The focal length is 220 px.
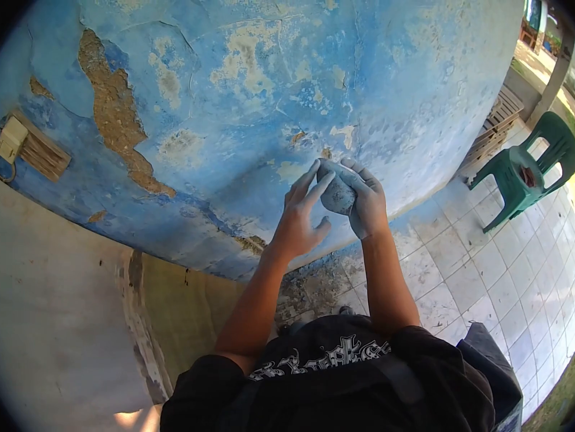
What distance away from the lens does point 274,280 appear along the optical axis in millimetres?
381

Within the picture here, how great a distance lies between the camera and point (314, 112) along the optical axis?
456 millimetres

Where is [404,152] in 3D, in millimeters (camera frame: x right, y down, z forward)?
(454, -251, 752)

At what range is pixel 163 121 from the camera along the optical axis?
325mm

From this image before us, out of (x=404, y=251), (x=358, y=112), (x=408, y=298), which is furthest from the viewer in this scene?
(x=404, y=251)

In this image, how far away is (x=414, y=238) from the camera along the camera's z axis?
1.383m

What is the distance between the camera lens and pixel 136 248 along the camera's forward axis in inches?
22.35

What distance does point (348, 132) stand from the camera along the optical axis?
0.551 metres

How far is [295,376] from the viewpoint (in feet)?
0.764

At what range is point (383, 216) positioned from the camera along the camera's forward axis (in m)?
0.356

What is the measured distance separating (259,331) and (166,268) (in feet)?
1.767

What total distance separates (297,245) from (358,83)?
0.376 meters

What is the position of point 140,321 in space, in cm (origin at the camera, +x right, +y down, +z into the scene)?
(-43.1, 30.0, 48.4)

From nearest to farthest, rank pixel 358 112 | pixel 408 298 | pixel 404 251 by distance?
pixel 408 298, pixel 358 112, pixel 404 251

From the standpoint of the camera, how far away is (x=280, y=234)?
1.317 feet

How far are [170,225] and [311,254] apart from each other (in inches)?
36.71

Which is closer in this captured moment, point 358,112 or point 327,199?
point 327,199

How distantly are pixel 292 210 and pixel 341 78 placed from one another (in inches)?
11.82

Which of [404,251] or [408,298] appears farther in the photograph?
[404,251]

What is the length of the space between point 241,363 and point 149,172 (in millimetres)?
410

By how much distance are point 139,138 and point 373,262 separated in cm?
48.8

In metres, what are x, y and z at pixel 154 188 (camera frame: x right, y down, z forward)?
(-0.307, -0.064, 0.440)

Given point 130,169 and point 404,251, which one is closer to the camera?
point 130,169
